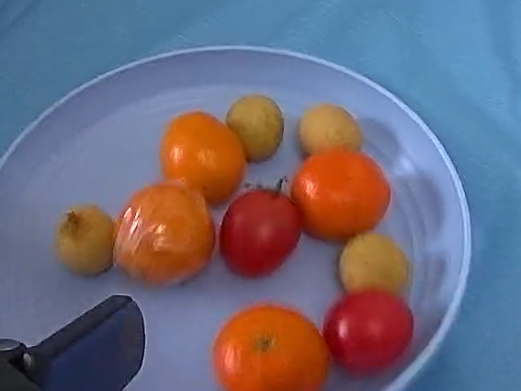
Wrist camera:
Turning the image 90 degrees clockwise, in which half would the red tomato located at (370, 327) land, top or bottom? bottom
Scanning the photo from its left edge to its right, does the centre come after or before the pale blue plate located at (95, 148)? after
